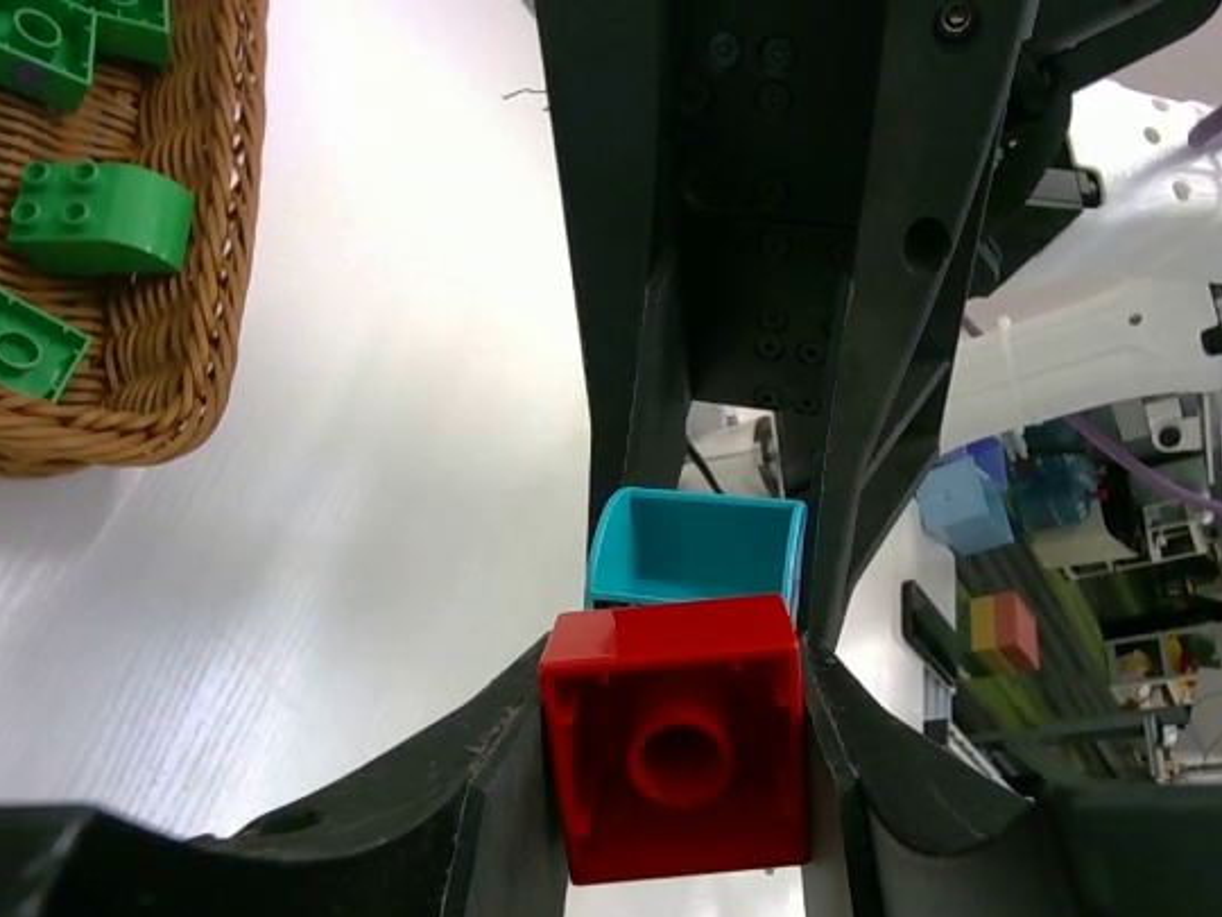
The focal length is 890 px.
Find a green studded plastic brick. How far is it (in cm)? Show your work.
Pixel: (87, 216)
Endpoints: (97, 274), (104, 163)
Apparent size = √((104 - 97)² + (274 - 163)²) = 111 px
Real size ≈ 3.7 cm
Distance = focal length × real size / apparent size = 890 × 3.7 / 111 = 29.7 cm
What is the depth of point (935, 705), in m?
1.00
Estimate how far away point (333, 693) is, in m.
0.38
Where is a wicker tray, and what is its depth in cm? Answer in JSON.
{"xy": [145, 397], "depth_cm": 29.9}
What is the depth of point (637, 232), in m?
0.16
